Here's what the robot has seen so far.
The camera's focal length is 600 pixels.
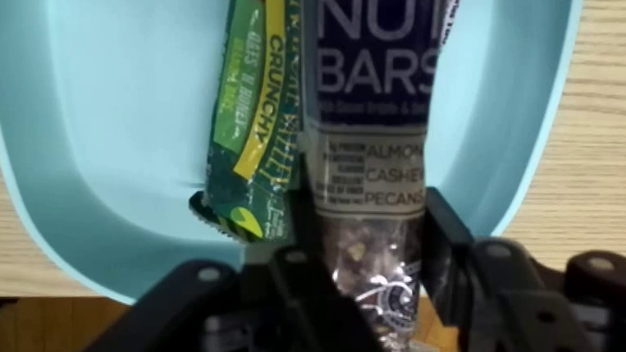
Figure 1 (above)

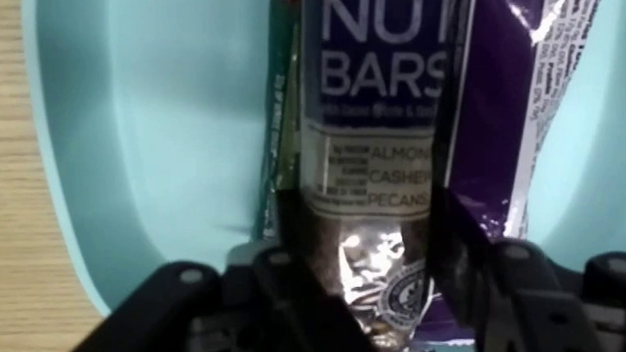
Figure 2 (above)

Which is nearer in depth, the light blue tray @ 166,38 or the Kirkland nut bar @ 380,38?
Kirkland nut bar
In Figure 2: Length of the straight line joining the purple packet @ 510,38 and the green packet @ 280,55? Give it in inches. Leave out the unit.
2.4
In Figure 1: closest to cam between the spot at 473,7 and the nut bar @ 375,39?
nut bar @ 375,39
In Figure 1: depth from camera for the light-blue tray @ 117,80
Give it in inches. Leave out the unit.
8.2
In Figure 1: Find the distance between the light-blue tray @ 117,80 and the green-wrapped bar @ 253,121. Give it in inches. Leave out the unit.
2.1
